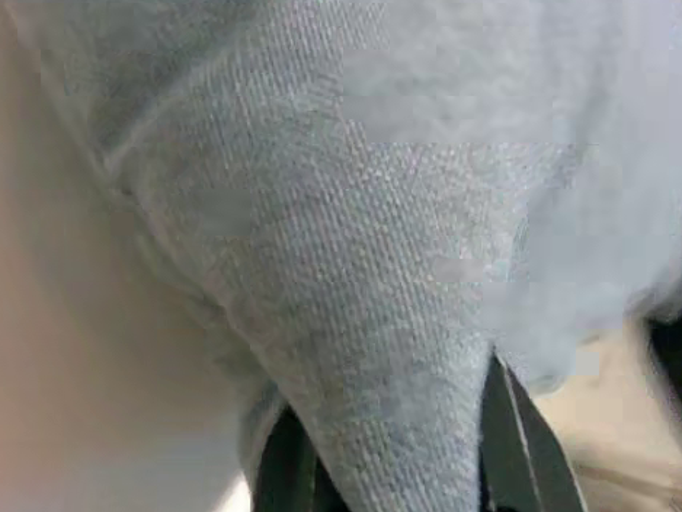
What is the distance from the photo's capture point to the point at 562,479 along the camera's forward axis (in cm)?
6.5

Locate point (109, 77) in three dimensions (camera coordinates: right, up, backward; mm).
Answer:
(-38, 29, -96)

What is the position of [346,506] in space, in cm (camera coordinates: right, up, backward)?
(0.1, -2.6, -6.2)

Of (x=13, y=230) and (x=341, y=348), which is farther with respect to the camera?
(x=13, y=230)

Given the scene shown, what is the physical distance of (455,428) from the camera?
0.064 m

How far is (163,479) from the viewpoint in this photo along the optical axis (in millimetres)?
159

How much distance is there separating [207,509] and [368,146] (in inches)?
5.14

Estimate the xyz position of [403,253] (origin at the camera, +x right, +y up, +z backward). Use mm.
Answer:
(7, 0, -67)

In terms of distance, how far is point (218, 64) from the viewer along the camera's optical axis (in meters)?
0.081

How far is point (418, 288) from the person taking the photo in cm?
6.6

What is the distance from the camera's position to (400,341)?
0.213ft

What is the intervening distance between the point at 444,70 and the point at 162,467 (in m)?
0.129

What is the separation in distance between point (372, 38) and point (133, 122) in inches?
1.55

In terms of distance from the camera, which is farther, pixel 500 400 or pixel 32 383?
pixel 32 383

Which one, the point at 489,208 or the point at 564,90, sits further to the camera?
the point at 564,90

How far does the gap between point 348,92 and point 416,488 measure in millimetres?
48

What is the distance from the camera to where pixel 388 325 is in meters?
0.065

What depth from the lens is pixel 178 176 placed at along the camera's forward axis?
0.082m

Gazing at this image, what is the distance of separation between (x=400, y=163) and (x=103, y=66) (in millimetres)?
57

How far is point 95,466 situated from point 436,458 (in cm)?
11.9

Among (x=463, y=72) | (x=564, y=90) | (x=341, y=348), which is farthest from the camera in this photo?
(x=564, y=90)

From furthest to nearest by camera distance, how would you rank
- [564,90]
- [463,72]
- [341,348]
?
[564,90], [463,72], [341,348]

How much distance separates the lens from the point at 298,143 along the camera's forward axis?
73mm
